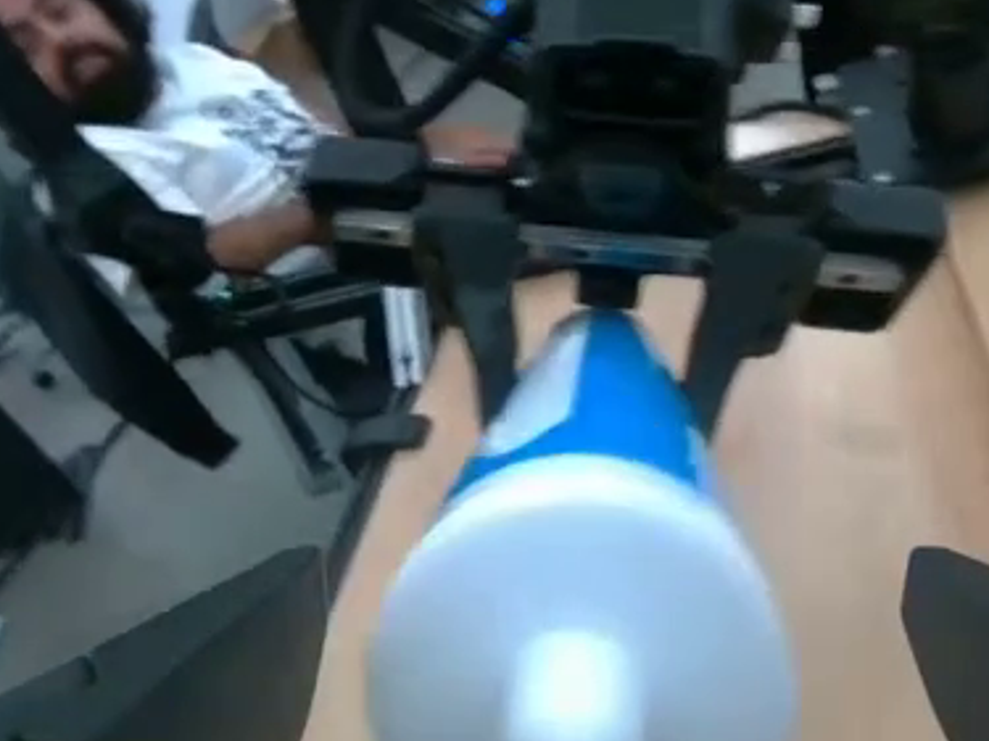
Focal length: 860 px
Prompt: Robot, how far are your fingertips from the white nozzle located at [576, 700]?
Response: 1.0 inches

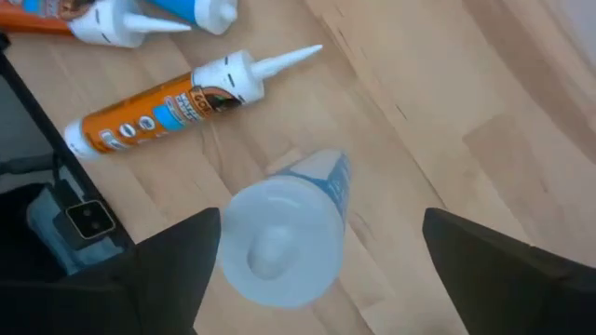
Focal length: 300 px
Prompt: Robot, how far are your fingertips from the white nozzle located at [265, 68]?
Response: 8.4 inches

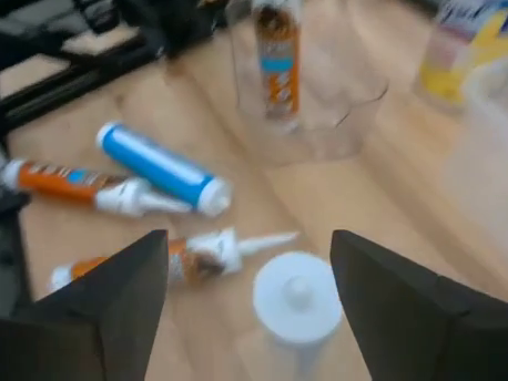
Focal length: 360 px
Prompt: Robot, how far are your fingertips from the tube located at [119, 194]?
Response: 14.7 inches

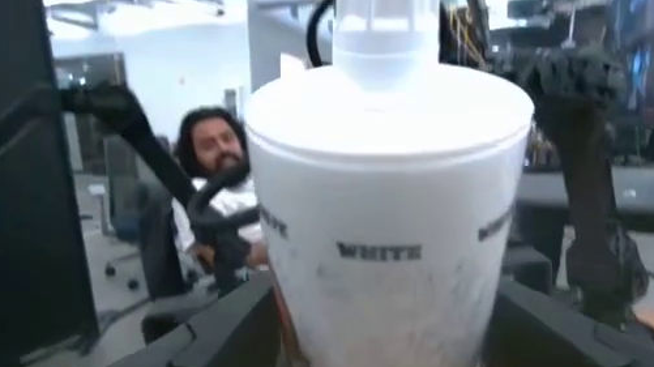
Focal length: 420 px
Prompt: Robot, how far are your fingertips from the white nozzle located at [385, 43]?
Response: 2.4 inches

